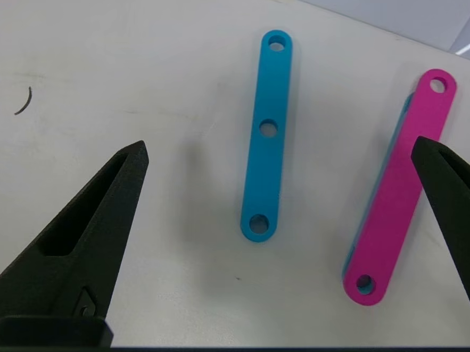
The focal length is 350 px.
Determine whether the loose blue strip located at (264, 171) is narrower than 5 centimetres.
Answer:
Yes
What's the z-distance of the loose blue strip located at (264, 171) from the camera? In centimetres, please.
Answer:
Somewhere near 18 centimetres.
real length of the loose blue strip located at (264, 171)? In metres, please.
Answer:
Somewhere around 0.12 metres.
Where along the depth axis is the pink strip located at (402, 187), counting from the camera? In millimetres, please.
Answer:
Estimated at 172 millimetres.
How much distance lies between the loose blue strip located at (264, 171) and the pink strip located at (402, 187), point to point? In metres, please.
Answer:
0.07 metres
